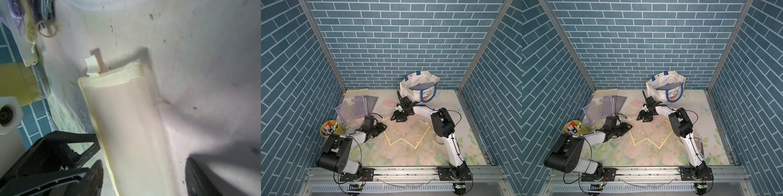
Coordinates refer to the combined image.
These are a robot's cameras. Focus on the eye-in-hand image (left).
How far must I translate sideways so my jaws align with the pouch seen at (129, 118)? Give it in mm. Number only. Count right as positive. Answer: -10
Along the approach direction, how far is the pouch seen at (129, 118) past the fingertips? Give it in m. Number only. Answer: 0.036
